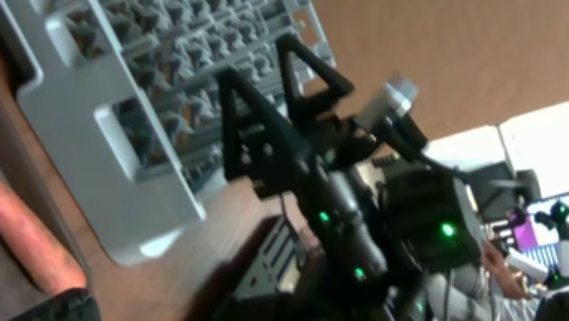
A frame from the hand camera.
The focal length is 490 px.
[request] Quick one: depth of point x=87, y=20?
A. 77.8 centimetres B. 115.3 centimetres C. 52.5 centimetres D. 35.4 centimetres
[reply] D. 35.4 centimetres
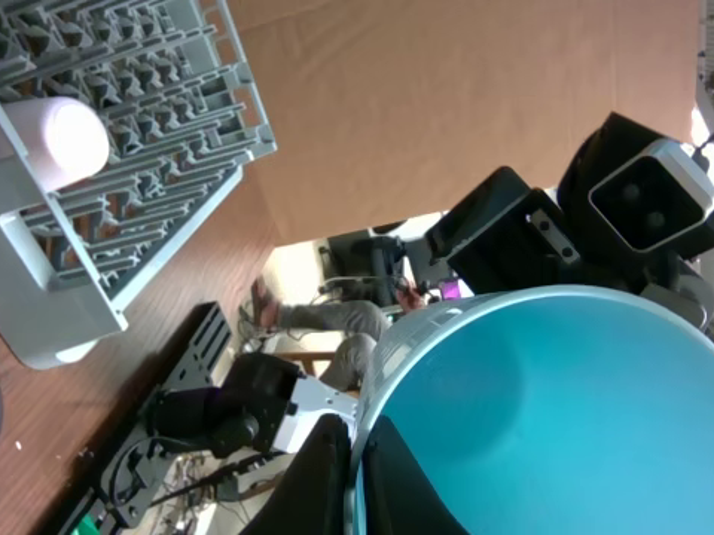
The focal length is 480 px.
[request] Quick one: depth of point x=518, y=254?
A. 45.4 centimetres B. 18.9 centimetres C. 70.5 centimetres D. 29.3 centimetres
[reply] D. 29.3 centimetres
